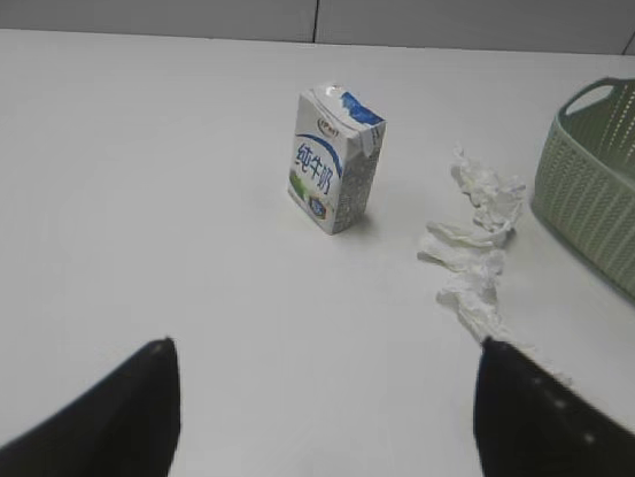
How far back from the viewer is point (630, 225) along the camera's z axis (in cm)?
42.4

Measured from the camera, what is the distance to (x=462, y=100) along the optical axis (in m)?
0.627

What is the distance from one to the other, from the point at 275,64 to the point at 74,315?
36.9 centimetres

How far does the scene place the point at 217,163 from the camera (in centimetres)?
51.7

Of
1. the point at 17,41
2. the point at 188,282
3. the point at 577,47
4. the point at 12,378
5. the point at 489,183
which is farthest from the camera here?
the point at 577,47

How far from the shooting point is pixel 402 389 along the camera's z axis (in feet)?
1.255

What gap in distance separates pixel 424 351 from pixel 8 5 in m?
0.568

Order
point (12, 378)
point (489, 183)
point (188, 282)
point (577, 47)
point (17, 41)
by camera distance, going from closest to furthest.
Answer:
point (12, 378) < point (188, 282) < point (489, 183) < point (17, 41) < point (577, 47)

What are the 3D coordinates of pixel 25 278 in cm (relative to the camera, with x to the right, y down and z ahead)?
(-21.2, 2.9, 41.4)

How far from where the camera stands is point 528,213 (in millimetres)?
514

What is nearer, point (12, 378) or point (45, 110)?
point (12, 378)

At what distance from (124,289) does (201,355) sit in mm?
82

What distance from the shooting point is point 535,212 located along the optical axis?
515 mm

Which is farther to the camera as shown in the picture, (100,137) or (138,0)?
(138,0)

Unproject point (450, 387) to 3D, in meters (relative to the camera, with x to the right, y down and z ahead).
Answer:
(0.090, 0.101, 0.386)

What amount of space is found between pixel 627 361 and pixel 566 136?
0.574ft

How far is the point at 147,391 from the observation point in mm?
99

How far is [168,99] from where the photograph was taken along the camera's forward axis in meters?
0.576

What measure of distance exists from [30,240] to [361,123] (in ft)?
0.880

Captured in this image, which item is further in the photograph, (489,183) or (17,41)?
(17,41)

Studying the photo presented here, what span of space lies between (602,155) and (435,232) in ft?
0.731

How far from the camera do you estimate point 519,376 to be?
100 mm

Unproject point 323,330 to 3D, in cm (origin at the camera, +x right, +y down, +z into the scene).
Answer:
(0.4, 6.6, 40.7)
